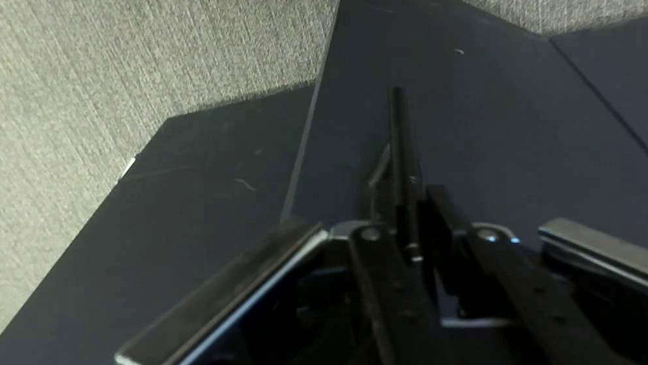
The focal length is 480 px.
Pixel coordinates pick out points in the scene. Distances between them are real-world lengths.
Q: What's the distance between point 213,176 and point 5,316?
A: 117.1 centimetres.
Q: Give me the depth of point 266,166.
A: 59.8 centimetres.
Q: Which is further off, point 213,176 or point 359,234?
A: Point 213,176.
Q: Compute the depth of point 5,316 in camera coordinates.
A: 140.7 centimetres.
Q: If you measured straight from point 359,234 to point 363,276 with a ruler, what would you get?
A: 2.1 centimetres.
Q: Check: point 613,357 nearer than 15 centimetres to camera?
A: Yes.
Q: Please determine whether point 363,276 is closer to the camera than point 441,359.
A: No.
